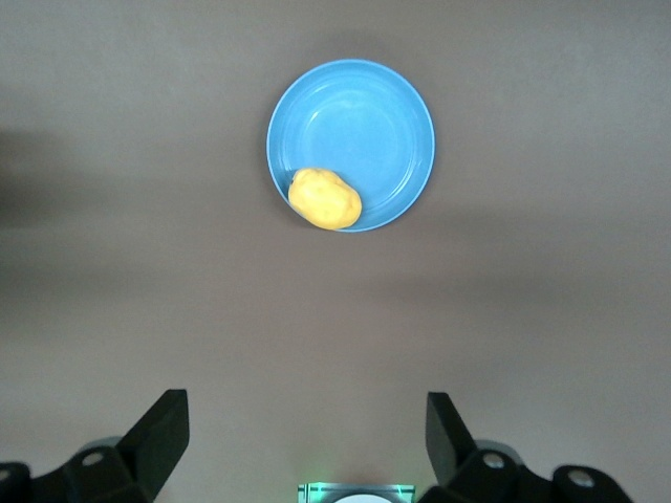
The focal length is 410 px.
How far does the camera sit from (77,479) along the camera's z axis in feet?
0.32

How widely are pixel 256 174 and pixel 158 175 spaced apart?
0.12 meters

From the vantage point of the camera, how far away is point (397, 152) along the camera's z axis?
50.3cm

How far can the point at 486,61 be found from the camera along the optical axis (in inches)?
18.84

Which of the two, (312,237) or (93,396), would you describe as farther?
(93,396)

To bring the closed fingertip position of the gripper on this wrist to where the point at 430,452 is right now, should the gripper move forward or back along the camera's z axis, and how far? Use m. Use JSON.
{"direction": "back", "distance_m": 0.023}

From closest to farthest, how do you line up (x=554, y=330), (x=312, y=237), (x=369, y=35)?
(x=369, y=35), (x=312, y=237), (x=554, y=330)

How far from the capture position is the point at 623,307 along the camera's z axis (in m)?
0.58

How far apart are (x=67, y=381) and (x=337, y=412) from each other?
1.325 ft

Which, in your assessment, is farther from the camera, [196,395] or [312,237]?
[196,395]

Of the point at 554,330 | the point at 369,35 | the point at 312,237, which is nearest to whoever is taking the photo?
the point at 369,35

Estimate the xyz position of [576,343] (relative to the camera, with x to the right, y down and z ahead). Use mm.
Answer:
(350, 133, 593)

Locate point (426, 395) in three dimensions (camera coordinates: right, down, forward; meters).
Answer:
(0.134, 0.217, 0.615)

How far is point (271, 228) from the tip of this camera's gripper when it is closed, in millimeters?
389

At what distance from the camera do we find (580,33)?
0.47 m

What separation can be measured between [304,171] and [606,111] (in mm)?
381

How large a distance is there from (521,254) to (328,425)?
1.260ft

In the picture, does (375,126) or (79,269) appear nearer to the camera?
(375,126)

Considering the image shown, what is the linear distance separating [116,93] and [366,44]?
303 mm

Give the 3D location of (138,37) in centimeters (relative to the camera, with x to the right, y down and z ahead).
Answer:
(-23.0, -25.0, 46.4)

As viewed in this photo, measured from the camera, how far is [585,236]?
1.789 ft

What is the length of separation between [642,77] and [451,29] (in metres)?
0.24

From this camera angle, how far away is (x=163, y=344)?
58.1 centimetres

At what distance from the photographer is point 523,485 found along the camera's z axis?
0.10 m

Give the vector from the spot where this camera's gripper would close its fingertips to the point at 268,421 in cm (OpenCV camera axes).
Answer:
(-9.6, 20.1, 46.0)

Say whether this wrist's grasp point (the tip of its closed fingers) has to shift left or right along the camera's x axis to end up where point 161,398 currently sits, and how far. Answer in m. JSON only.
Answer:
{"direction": "left", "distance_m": 0.050}

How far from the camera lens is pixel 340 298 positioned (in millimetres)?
565
